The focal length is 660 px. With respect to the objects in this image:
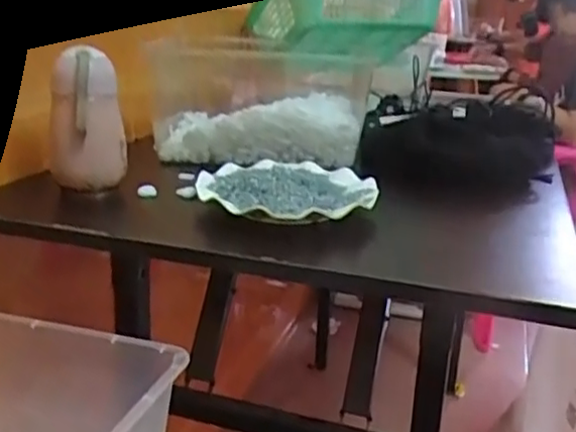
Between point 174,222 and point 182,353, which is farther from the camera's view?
point 174,222

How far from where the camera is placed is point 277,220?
622 mm

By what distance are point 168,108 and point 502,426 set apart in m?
0.871

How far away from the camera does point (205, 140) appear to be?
0.862 m

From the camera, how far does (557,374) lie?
3.592 ft

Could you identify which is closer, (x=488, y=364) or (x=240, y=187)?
(x=240, y=187)

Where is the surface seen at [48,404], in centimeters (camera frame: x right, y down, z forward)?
(-24.7, 19.5, 69.2)

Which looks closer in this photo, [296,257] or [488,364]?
[296,257]

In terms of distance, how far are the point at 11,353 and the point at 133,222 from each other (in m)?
0.180

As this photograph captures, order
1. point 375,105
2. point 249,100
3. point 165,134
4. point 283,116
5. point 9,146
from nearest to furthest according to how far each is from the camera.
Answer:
point 9,146 < point 283,116 < point 165,134 < point 375,105 < point 249,100

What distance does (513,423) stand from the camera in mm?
1224

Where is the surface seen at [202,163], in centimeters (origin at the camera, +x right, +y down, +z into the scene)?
(-11.4, -7.0, 88.1)

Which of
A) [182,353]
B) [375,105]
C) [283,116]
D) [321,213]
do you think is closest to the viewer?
[182,353]

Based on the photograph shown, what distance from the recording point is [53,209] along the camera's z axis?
717 millimetres

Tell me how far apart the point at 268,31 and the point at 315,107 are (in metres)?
0.483

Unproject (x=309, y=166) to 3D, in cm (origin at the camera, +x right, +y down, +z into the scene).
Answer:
(2.4, -5.8, 76.3)

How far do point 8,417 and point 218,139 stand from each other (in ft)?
1.326

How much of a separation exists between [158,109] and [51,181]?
0.530 meters

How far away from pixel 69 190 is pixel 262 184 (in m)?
0.209

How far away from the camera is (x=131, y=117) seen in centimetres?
99.0

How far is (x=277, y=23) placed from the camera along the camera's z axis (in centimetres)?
123.2

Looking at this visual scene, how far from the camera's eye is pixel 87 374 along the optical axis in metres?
0.702

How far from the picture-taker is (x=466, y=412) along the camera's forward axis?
1717 mm
